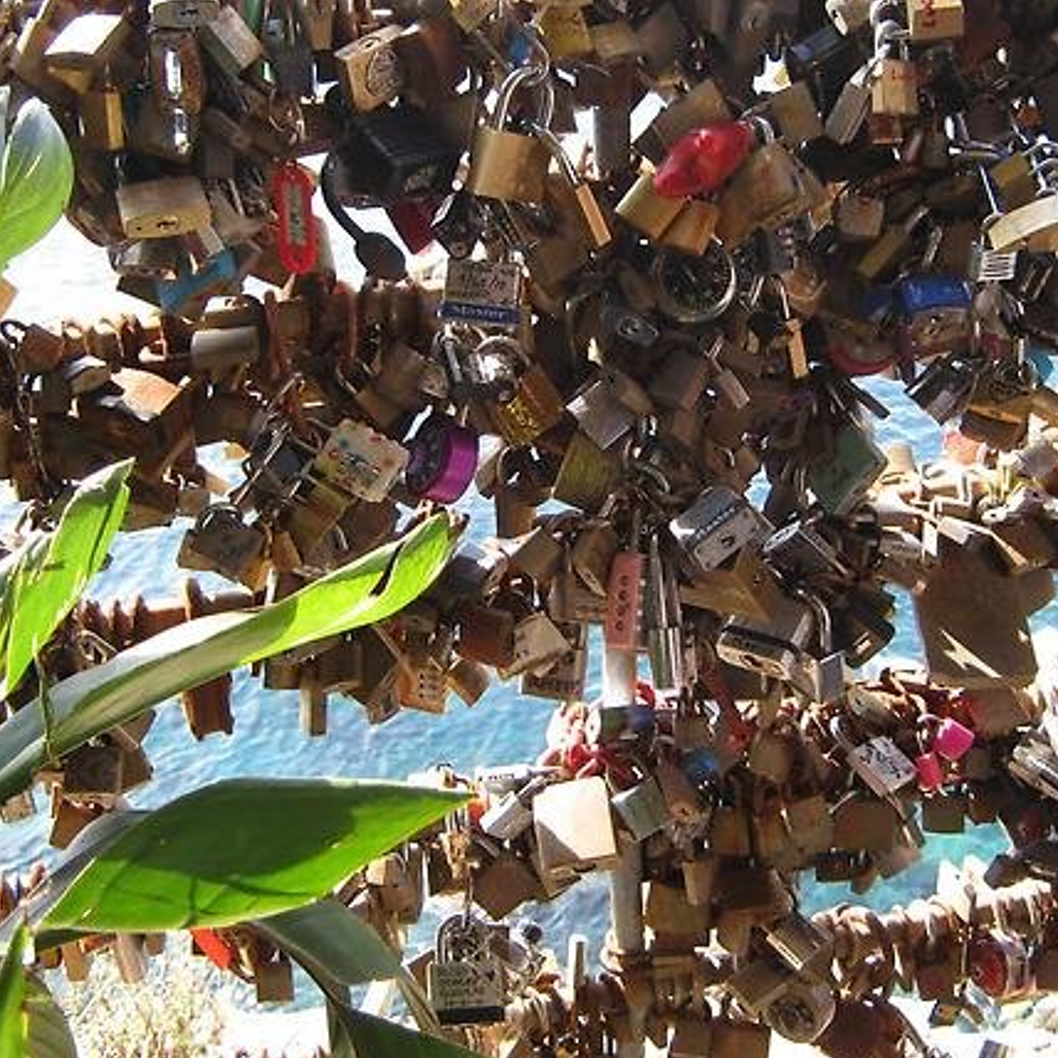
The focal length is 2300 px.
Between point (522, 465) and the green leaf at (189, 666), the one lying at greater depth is point (522, 465).
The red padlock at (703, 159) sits 3.8 ft from the camera.
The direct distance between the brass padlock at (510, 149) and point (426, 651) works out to 1.1 ft.
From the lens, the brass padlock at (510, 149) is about 3.7 ft away.
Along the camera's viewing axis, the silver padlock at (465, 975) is 4.7 ft out.
